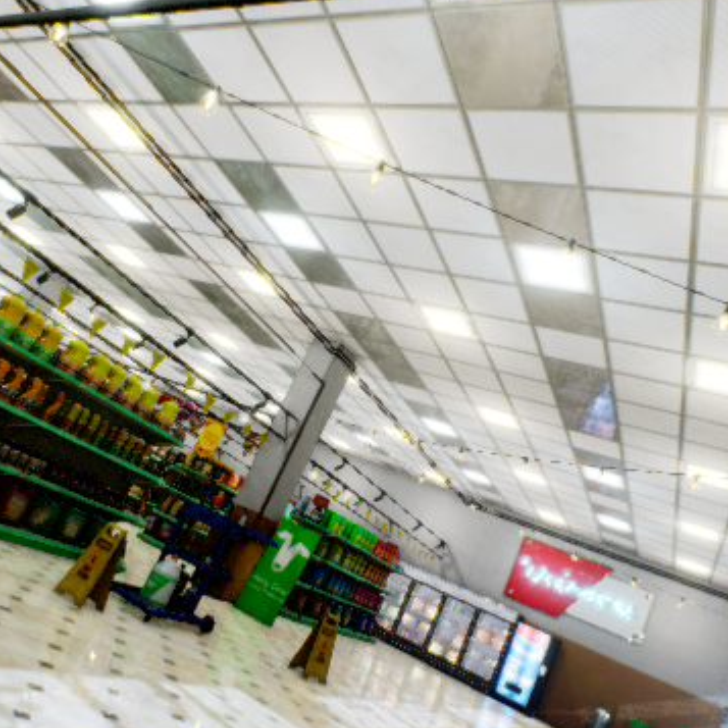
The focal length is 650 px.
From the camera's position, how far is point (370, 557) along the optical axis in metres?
16.2

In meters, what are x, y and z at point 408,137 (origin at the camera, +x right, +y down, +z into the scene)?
(0.40, -2.06, 6.11)

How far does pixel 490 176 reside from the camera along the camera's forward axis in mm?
6121

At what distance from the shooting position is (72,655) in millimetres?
4254

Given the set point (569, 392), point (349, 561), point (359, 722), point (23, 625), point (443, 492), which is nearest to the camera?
point (23, 625)

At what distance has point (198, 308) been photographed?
46.6 feet

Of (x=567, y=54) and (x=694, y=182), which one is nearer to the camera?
(x=567, y=54)

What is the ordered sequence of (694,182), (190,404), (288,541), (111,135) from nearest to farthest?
(694,182), (111,135), (288,541), (190,404)

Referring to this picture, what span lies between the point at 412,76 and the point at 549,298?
323 cm

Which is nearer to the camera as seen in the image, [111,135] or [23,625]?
[23,625]

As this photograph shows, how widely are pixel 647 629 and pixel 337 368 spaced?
11578 mm

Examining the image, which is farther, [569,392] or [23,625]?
[569,392]

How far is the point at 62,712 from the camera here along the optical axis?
3272mm

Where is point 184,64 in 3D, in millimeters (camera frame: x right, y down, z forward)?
(-1785, -2938, 6518)

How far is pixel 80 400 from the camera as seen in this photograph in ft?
26.8

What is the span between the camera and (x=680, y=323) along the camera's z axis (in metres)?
6.98

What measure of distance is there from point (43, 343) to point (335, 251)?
3821 millimetres

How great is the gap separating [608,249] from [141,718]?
18.1 feet

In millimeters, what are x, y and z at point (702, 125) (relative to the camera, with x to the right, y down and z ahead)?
(2328, -1633, 4695)

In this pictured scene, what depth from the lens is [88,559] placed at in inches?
232

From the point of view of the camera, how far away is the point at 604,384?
9.05 metres

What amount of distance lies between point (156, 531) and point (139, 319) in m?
5.95

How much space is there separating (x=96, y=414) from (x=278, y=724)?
4.52 metres
